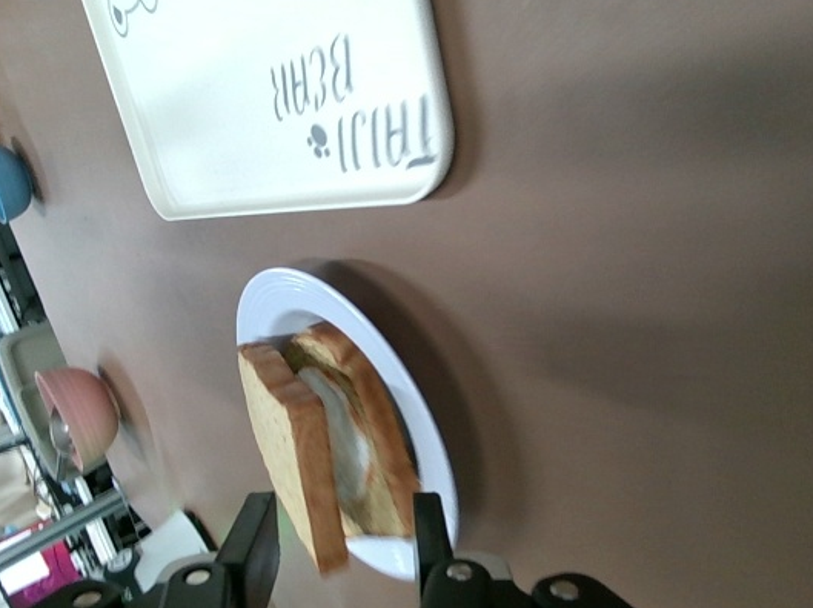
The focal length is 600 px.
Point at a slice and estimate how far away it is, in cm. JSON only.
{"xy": [288, 416], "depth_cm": 31.7}
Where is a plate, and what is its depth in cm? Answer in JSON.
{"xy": [283, 301], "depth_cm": 38.3}
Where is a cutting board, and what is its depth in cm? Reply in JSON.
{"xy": [274, 65], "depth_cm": 34.7}
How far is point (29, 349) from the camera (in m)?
1.635
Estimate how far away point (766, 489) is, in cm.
21.6
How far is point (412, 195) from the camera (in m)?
0.285
